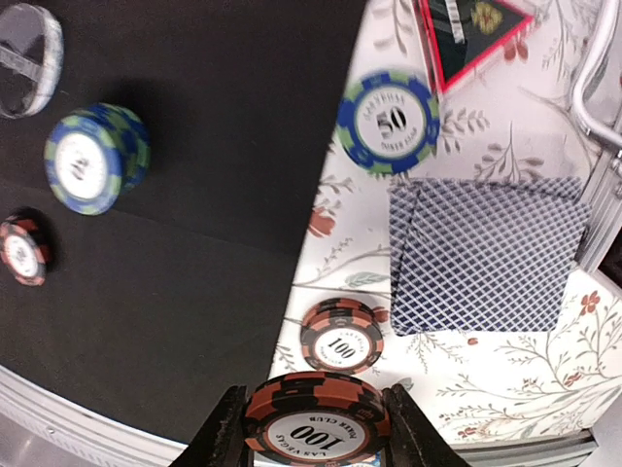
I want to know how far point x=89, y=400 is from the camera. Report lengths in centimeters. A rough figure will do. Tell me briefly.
Measured from the camera, point x=89, y=400 is 20 cm away.
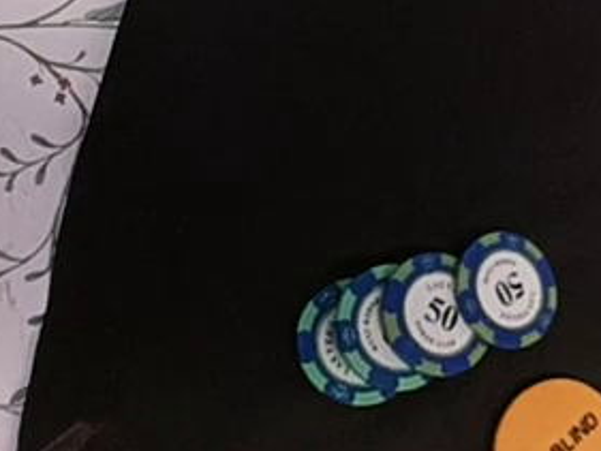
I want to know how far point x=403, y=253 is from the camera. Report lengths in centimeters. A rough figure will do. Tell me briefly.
Measured from the camera, point x=403, y=253 is 24 cm away.
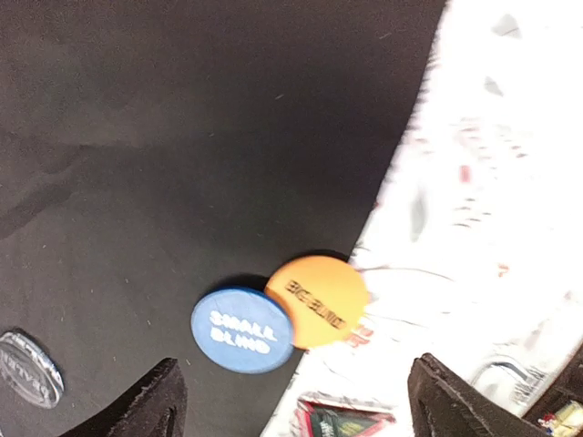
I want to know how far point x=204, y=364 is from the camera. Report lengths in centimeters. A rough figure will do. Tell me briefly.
Measured from the camera, point x=204, y=364 is 14 cm away.
